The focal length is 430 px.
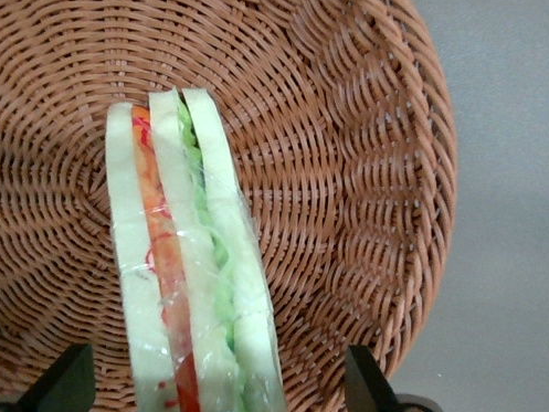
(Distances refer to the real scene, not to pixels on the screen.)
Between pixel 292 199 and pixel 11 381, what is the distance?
17.7 cm

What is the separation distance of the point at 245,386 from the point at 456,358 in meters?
0.174

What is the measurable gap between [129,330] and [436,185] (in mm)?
134

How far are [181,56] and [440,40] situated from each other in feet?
0.433

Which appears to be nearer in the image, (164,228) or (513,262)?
(164,228)

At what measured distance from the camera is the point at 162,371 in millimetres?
130

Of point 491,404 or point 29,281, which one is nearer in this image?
point 29,281

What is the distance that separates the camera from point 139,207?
0.156 meters

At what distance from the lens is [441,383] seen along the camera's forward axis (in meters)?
0.262

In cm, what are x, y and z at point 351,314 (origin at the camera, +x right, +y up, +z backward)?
(3.8, -5.3, -21.1)

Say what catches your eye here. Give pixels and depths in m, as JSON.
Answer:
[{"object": "sandwich", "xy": [191, 296], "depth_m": 0.140}]

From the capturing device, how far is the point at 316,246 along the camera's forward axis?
0.741 ft

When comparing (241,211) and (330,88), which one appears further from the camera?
(330,88)

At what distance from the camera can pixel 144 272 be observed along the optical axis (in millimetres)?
143

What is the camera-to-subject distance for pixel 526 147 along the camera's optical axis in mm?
239

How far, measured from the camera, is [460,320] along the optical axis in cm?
25.5

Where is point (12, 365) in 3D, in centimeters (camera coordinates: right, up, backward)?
(-14.1, -8.6, -22.2)

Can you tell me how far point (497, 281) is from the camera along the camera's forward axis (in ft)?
0.828
